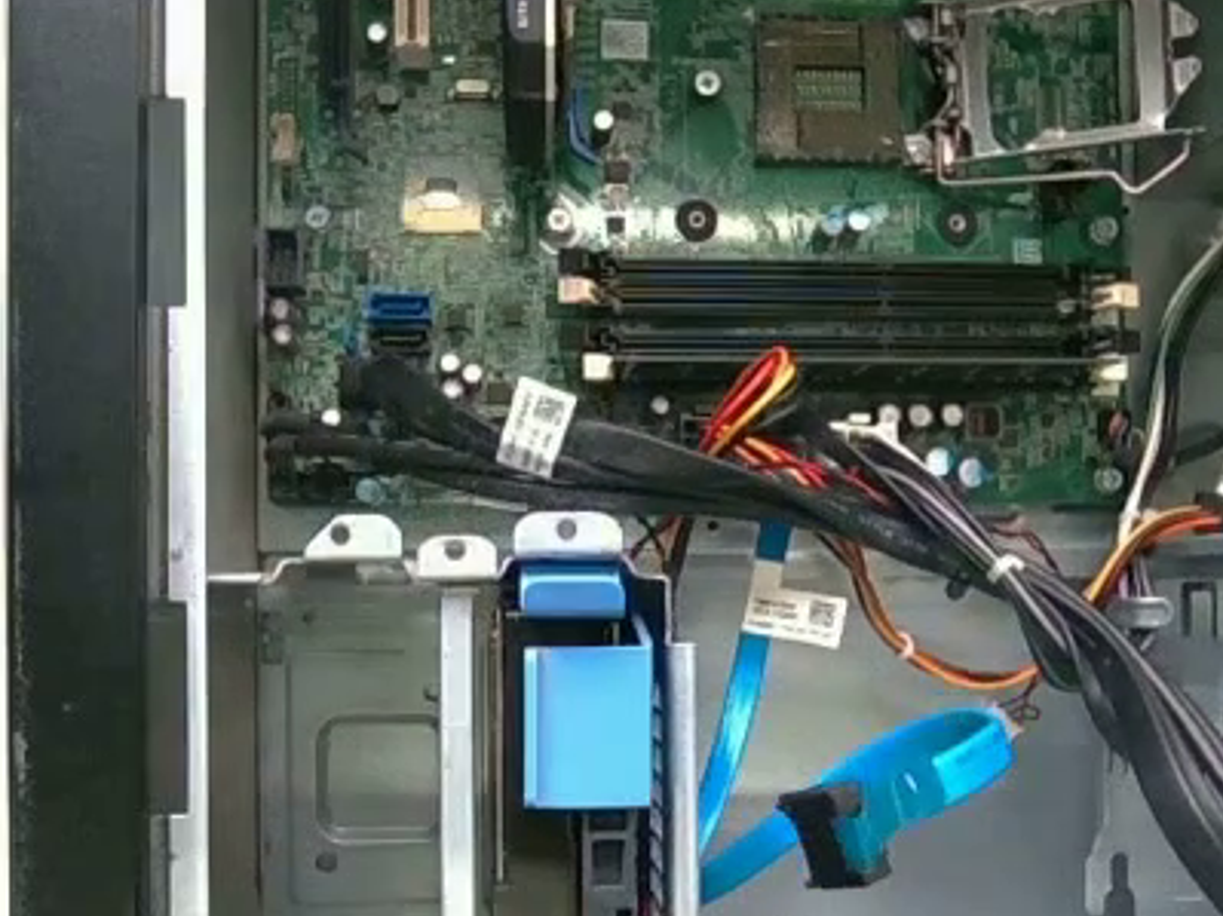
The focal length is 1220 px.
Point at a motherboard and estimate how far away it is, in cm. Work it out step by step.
Location: (611, 87)
Edge pixels: (268, 159), (1077, 159)
Size in the image = 1077 − 268 = 809 px
Physical size ≈ 22.4 cm
Depth = focal length × physical size ÷ size in the image = 1220 × 22.4 ÷ 809 = 33.8 cm
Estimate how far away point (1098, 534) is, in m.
0.355
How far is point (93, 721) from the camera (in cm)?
17.6
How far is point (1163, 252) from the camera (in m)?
0.360
